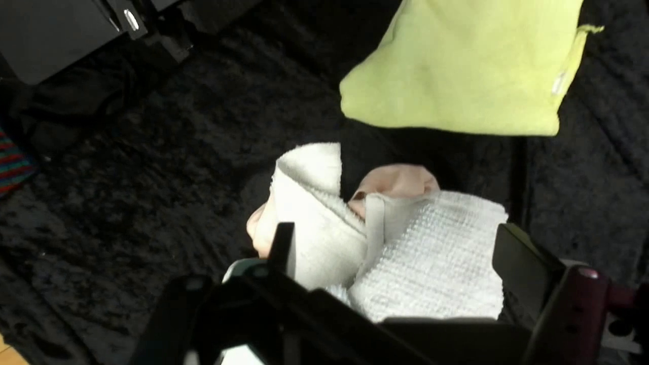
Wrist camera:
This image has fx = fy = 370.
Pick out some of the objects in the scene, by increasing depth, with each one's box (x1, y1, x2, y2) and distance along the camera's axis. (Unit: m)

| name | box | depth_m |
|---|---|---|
| white towel | [271, 143, 507, 321] | 0.259 |
| yellow cloth | [340, 0, 602, 136] | 0.291 |
| pink cloth | [246, 164, 440, 258] | 0.312 |
| striped cloth | [0, 128, 36, 197] | 1.195 |

